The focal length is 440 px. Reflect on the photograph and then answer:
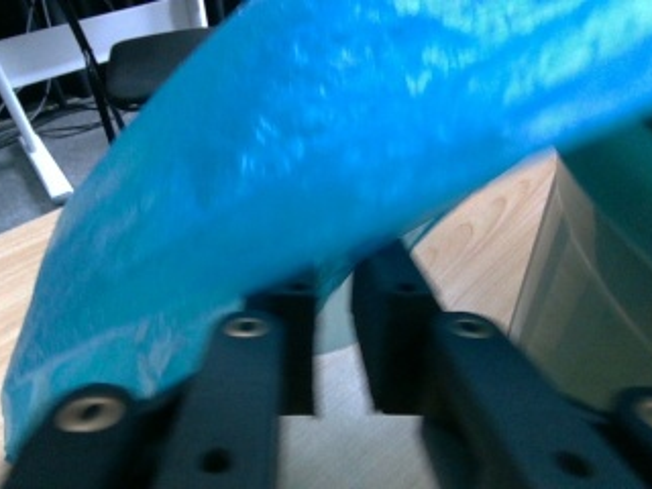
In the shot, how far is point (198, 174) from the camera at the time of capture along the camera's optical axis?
0.307ft

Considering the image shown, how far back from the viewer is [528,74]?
3.10 inches

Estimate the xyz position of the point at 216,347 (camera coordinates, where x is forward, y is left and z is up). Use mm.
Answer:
(68, 17, -16)

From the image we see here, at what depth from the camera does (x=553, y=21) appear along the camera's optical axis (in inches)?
3.07

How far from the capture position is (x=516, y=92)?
8.0 centimetres

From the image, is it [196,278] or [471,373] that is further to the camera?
[196,278]

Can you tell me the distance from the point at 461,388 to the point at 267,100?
63 millimetres

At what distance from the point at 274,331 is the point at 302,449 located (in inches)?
7.07

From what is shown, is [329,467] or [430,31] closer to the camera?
[430,31]

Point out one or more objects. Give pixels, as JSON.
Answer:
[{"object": "green pot", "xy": [644, 265]}, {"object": "blue bag", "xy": [349, 131]}]

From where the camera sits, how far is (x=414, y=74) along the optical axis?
8.2 cm

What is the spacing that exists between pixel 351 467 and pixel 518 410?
188mm

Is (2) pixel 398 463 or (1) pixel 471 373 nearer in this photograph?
(1) pixel 471 373

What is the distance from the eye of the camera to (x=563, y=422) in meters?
0.056

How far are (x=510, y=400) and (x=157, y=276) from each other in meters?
0.073

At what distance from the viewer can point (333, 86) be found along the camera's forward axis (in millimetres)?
85

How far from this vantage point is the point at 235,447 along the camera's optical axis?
50 mm

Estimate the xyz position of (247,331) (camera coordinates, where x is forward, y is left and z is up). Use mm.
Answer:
(74, 14, -15)
